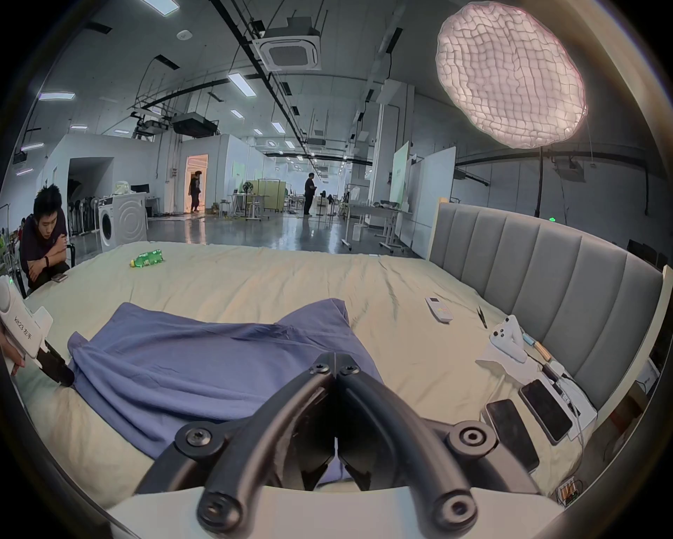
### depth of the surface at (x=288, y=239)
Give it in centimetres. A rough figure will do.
353 centimetres

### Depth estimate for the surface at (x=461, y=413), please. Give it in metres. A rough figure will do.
0.23 metres

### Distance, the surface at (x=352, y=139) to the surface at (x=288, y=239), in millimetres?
5440 millimetres

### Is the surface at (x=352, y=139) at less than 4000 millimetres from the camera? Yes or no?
No

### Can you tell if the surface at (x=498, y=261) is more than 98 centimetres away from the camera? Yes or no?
No

